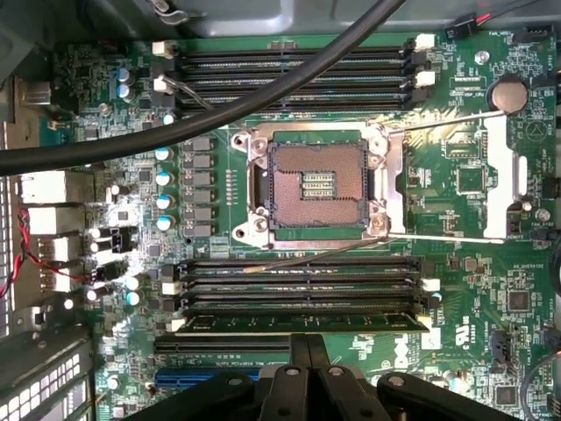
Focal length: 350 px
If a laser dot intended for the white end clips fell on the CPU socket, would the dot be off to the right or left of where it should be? right
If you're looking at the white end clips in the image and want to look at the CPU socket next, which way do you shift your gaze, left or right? right
